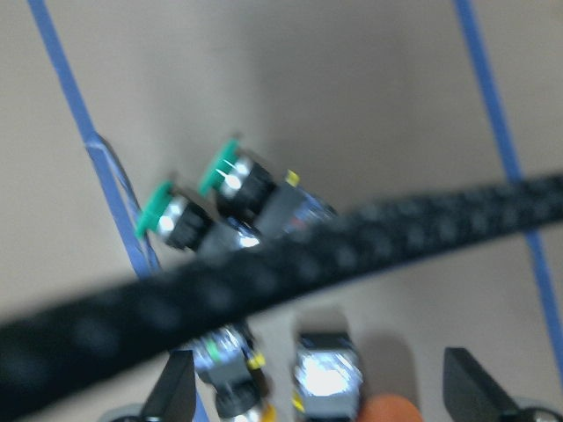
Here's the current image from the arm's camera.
Operator: How much further from the lens than the point at (60,392) is the point at (388,340)? No need to be exact.
Robot: 12 centimeters
Operator: Quick one: depth of the point at (469,194)? No need to be exact.
Robot: 26 centimeters
Operator: What's the range from the camera to the point at (201,236)? No need to be exact.
Robot: 26 centimeters
Operator: Can you tell how far the point at (220,220) is from the camera? No need to be exact.
Robot: 26 centimeters
Operator: Please report the distance between the lens and the point at (448,15). No need to be exact.
Robot: 25 centimeters
Operator: I'd like to know the distance between the point at (448,15) and the point at (201,236). No need to be exact.
Robot: 20 centimeters
